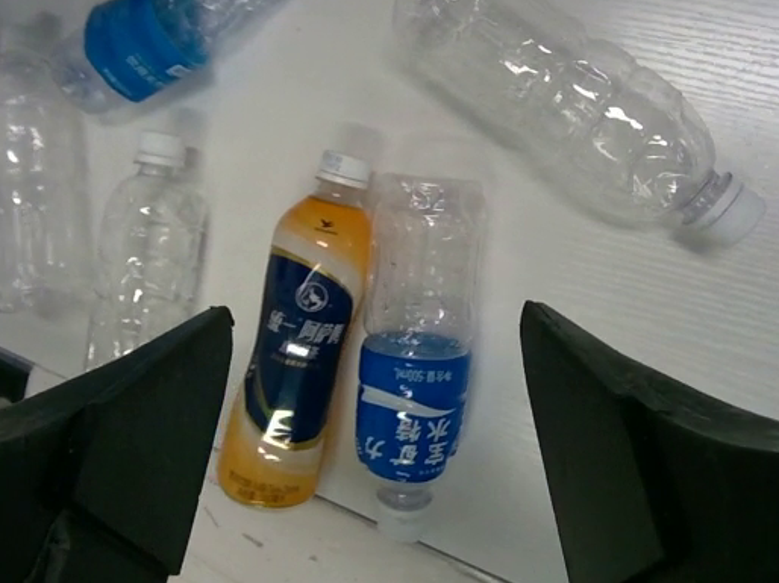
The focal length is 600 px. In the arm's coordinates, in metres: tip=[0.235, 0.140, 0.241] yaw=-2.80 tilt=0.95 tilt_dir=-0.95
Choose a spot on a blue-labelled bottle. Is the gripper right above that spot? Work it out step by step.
Blue-labelled bottle: pixel (417, 356)
Where the gripper would land: (526, 276)
Error right in the picture: about -0.048 m
Error up in the picture: about -0.039 m
Picture right, in the arm's axes = (cos(yaw), sin(yaw)) = (cos(-2.80), sin(-2.80)) = (-0.942, -0.335)
Picture up, in the arm's axes = (-sin(yaw), cos(yaw)) = (0.335, -0.942)
Move = error right * picture right + error up * picture up = -0.048 * (-0.942, -0.335) + (-0.039) * (0.335, -0.942) = (0.032, 0.053) m
Goal = tip + move = (0.235, 0.140) + (0.032, 0.053) = (0.267, 0.193) m
Length of the move = sqrt(0.032^2 + 0.053^2) = 0.062 m
Lined up (within 0.02 m)? 0.062 >= 0.02, so no
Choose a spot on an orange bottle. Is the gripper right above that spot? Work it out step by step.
Orange bottle: pixel (296, 356)
Where the gripper would land: (526, 276)
Error right in the picture: about -0.121 m
Error up in the picture: about -0.043 m
Picture right, in the arm's axes = (cos(yaw), sin(yaw)) = (cos(-2.80), sin(-2.80)) = (-0.942, -0.335)
Picture up, in the arm's axes = (-sin(yaw), cos(yaw)) = (0.335, -0.942)
Move = error right * picture right + error up * picture up = -0.121 * (-0.942, -0.335) + (-0.043) * (0.335, -0.942) = (0.100, 0.081) m
Goal = tip + move = (0.235, 0.140) + (0.100, 0.081) = (0.335, 0.221) m
Length of the move = sqrt(0.100^2 + 0.081^2) = 0.129 m
Lined up (within 0.02 m)? 0.129 >= 0.02, so no
